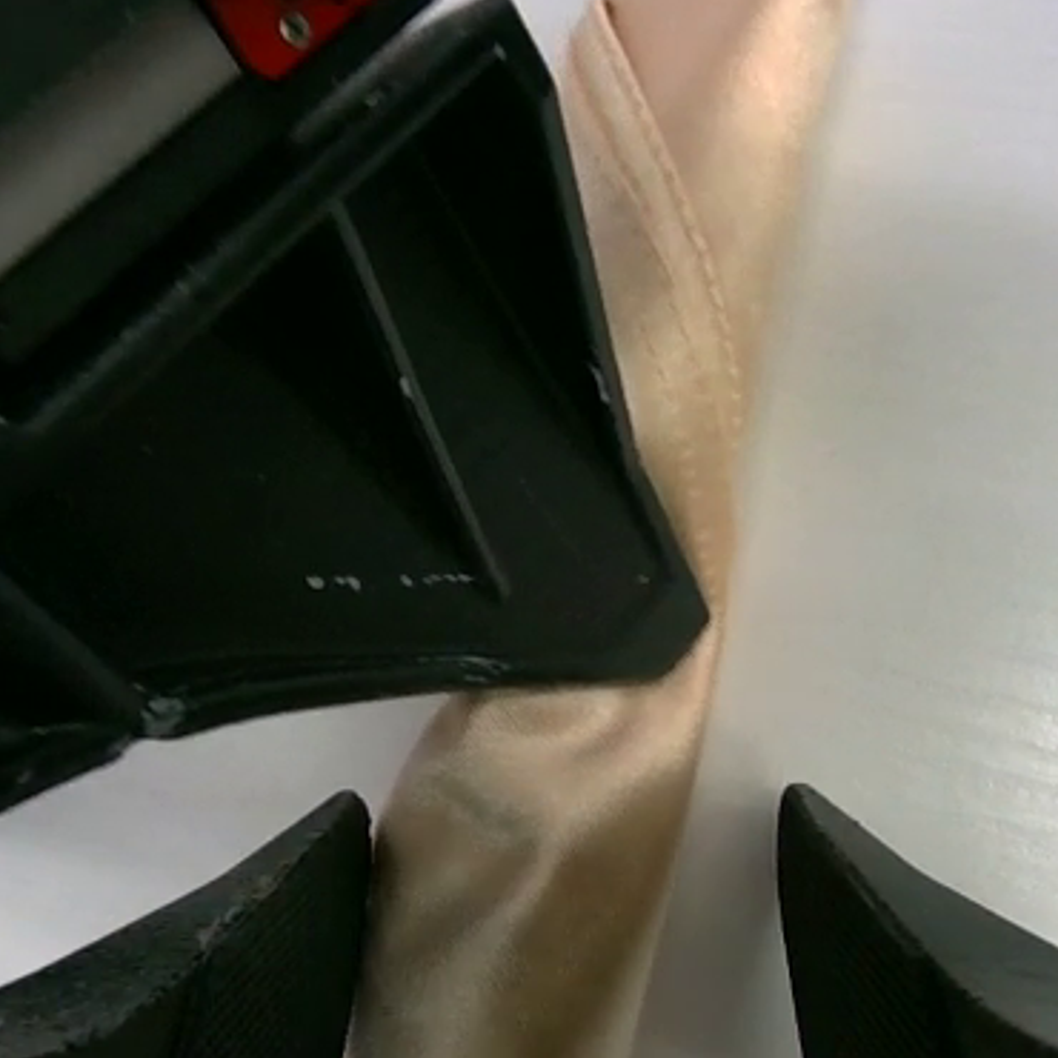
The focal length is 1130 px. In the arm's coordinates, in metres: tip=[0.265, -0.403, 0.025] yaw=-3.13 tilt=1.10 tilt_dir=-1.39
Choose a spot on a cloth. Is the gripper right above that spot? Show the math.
Cloth: pixel (539, 810)
Spot straight below the gripper: (563, 813)
Offset right in the picture ≈ -0.001 m
Offset up in the picture ≈ 0.000 m
Picture right, in the arm's axes = (cos(yaw), sin(yaw)) = (cos(-3.13), sin(-3.13)) = (-1.000, -0.012)
Picture up, in the arm's axes = (-sin(yaw), cos(yaw)) = (0.012, -1.000)
Move = offset right × picture right + offset up × picture up = -0.001 × (-1.000, -0.012) + 0.000 × (0.012, -1.000) = (0.001, 0.000) m
Goal = tip + move = (0.265, -0.403) + (0.001, 0.000) = (0.266, -0.403) m
Distance to move = √(0.001² + 0.000²) = 0.001 m
Lined up (within 0.02 m)? 0.001 < 0.02, so yes
